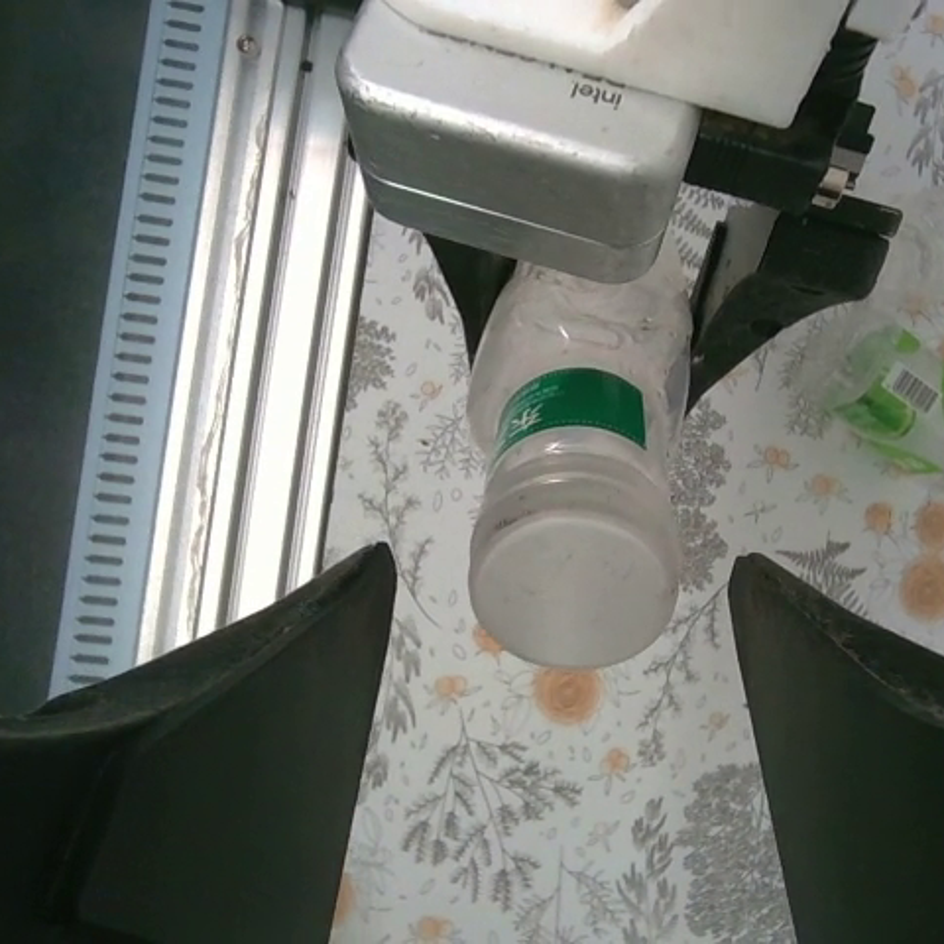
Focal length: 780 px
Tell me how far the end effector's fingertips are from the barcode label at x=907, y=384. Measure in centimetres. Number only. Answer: 34.1
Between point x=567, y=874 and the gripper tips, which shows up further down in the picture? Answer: point x=567, y=874
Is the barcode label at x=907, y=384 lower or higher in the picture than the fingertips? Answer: higher
